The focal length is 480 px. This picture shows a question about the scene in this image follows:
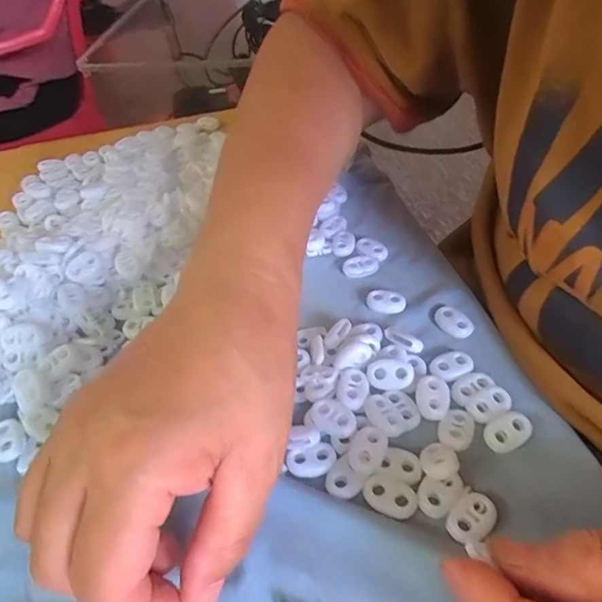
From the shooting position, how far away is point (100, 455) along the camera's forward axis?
14.1 centimetres

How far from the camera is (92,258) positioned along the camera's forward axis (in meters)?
0.291

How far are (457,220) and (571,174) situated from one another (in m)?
1.048

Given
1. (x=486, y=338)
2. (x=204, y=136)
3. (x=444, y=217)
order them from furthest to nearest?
(x=444, y=217) → (x=204, y=136) → (x=486, y=338)

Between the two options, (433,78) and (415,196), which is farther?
(415,196)

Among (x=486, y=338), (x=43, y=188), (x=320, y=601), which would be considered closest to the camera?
(x=320, y=601)

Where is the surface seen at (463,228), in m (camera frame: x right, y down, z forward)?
(0.125, -0.055, 0.366)

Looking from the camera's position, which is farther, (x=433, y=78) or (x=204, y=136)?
(x=204, y=136)

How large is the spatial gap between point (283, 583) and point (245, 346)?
0.313ft

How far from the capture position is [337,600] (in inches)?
7.02

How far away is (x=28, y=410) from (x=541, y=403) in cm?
25.1

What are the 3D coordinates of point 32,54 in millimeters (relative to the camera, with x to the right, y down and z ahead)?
(-523, -479, 929)

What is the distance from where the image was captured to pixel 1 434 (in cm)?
22.9

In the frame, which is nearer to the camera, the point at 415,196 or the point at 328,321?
the point at 328,321

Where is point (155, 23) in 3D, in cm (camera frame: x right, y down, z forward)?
(-23.2, -44.4, 76.3)

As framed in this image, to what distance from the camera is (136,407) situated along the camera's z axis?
0.481ft

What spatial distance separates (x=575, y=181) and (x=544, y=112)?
3.2cm

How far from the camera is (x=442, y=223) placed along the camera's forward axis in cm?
119.4

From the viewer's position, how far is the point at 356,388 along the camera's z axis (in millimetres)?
230

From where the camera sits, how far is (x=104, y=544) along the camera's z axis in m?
0.136

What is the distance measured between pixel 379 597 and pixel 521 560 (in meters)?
0.063

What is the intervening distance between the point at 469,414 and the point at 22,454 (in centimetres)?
21.1

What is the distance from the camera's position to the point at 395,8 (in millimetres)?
231
